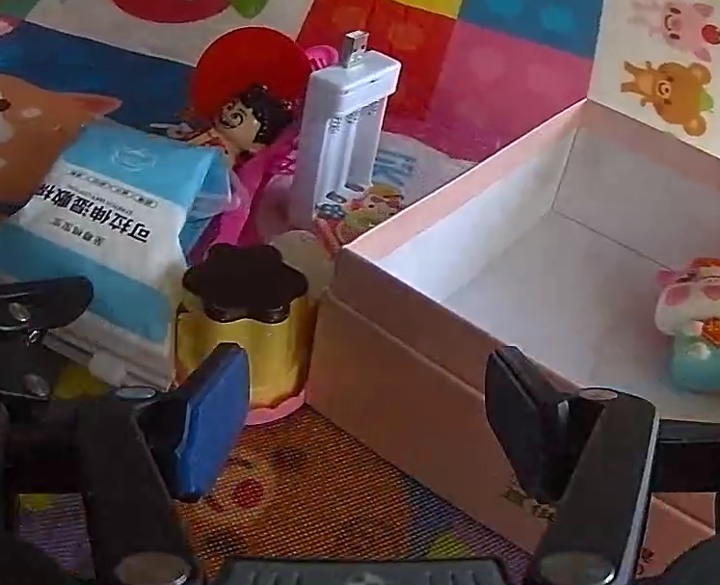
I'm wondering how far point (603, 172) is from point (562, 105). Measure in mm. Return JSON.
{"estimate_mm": 122}
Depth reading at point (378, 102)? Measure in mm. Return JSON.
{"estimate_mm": 317}
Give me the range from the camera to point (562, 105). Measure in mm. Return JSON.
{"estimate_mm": 451}
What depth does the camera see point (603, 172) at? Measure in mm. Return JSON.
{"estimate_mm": 346}
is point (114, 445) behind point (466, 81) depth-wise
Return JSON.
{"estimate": false}
